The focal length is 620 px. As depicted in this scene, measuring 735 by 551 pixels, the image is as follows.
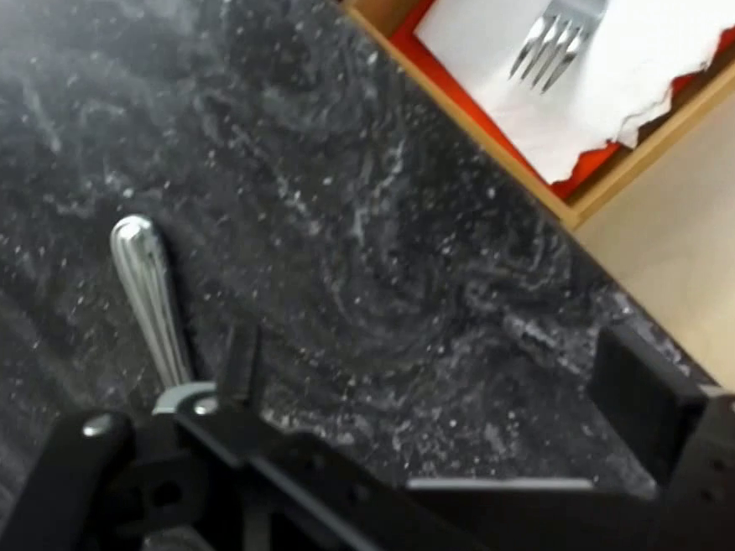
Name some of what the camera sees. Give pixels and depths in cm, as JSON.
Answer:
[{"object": "light-wood box drawer", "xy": [643, 153], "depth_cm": 30.4}, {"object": "silver metal fork", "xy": [564, 32], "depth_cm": 31.9}, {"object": "silver metal knife", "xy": [148, 298], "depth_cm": 23.2}, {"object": "black-grey speckled stone-look counter", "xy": [320, 259], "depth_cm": 21.8}]

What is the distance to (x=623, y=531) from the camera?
90 mm

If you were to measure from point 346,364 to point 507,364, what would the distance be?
5.6 cm

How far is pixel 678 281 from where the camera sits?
335 mm

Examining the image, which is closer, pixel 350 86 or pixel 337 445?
pixel 350 86

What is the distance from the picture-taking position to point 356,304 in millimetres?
218

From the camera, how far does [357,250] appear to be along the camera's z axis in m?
0.215

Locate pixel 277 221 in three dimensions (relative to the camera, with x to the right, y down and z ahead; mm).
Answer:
(-33, -19, 220)

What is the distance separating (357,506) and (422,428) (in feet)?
0.460

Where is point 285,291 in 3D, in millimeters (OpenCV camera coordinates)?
(-30, 6, 223)

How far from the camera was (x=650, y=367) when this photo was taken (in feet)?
0.458

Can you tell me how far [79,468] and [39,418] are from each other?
19.8 cm

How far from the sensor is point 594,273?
0.653 ft

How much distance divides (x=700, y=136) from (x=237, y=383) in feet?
0.960

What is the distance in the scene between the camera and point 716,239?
1.079ft

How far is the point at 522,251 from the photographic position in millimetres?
203

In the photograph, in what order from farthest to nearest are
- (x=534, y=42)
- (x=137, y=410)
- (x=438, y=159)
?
(x=534, y=42)
(x=137, y=410)
(x=438, y=159)

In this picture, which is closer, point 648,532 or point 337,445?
point 648,532
